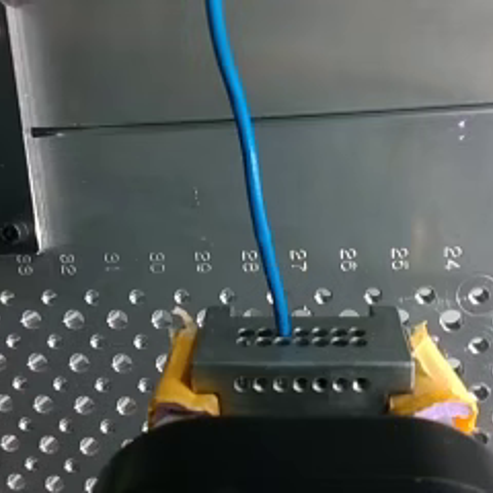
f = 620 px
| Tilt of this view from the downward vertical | 17° |
